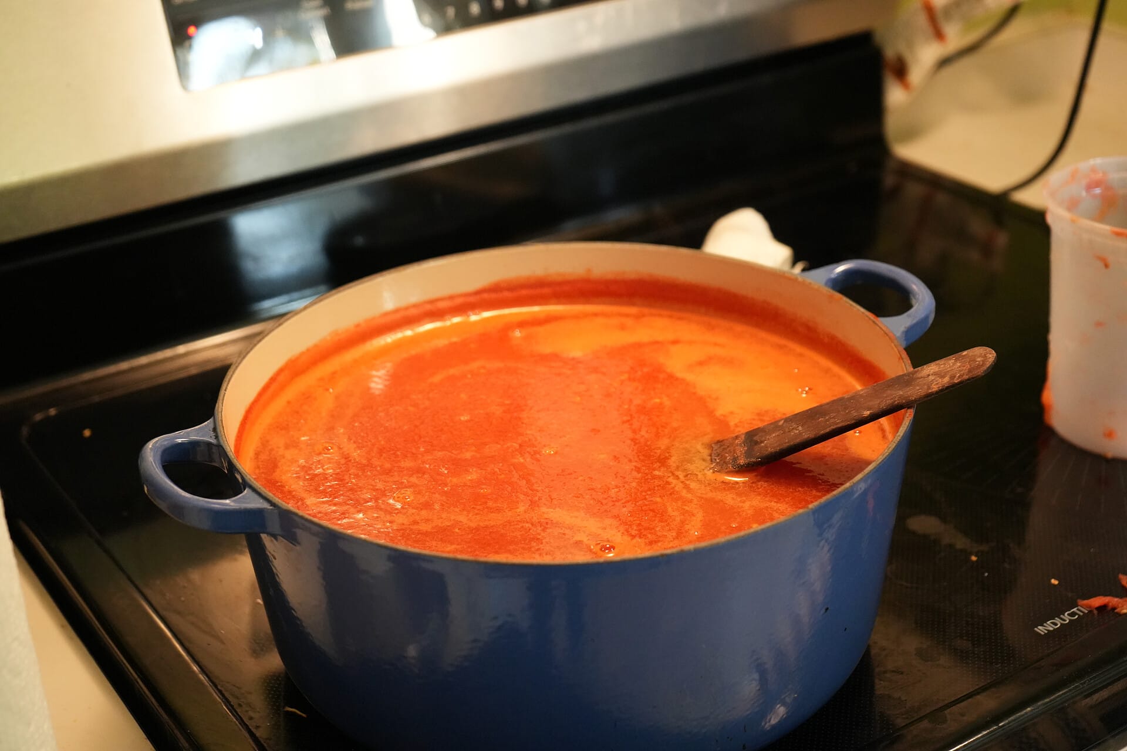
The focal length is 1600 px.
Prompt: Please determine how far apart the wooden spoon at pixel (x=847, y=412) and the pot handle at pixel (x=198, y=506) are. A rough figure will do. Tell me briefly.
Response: 11 inches or so.

